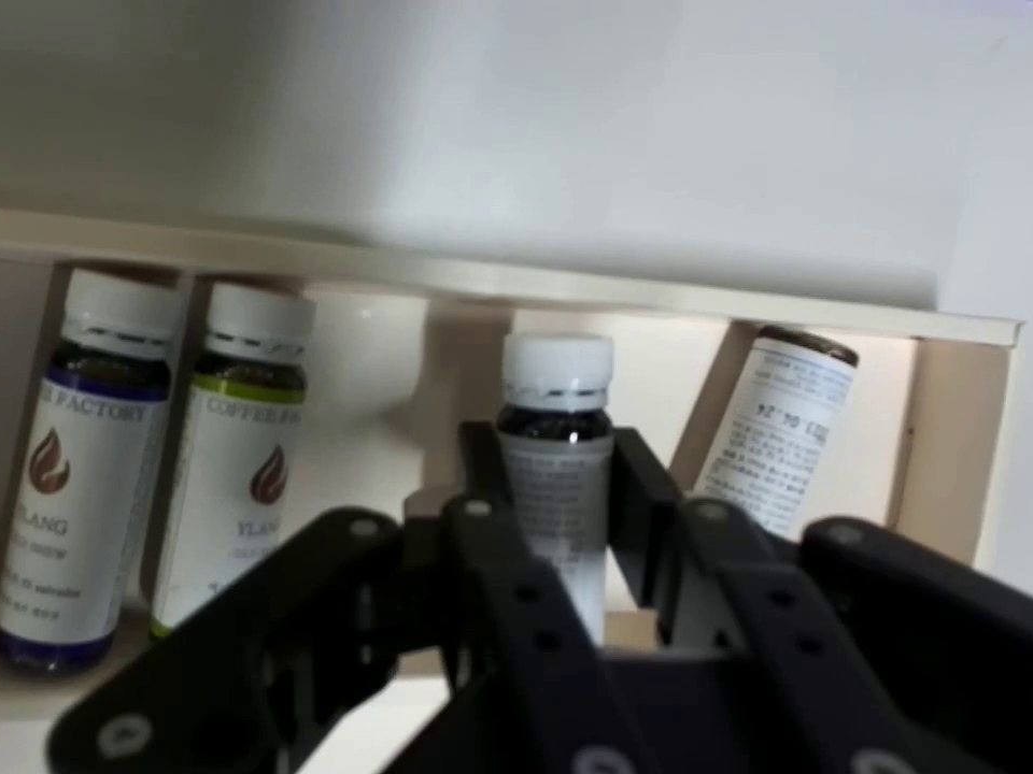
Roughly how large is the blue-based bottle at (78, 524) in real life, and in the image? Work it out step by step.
Real size ≈ 7.8 cm
Opposite edges: (46, 671), (131, 281)
Size in the image = √((131 - 46)² + (671 - 281)²) = 399 px
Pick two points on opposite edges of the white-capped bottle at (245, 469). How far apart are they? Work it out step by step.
Real size ≈ 2.2 cm
Opposite edges: (178, 457), (287, 477)
Size in the image = √((287 - 178)² + (477 - 457)²) = 111 px
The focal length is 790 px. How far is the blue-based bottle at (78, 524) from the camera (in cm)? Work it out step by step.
Distance = focal length · real size / size in the image = 790 · 7.8 / 399 = 15.4 cm
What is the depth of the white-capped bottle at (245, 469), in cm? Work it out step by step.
Distance = focal length · real size / size in the image = 790 · 2.2 / 111 = 15.7 cm
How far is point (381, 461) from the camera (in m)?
0.187
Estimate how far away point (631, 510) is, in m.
0.152
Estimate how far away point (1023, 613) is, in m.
0.102
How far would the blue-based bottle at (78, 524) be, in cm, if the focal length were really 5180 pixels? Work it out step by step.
Distance = focal length · real size / size in the image = 5180 · 7.8 / 399 = 101.3 cm
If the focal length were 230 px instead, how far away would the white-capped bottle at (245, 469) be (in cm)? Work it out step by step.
Distance = focal length · real size / size in the image = 230 · 2.2 / 111 = 4.6 cm
